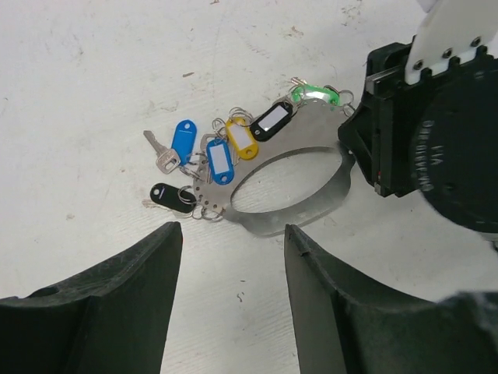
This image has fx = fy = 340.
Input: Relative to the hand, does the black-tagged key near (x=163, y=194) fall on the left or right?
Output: Left
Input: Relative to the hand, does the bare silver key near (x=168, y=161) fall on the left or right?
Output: Left
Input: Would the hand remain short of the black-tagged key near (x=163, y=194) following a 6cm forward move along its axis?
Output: Yes
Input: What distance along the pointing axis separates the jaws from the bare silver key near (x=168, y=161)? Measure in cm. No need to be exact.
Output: Around 16cm
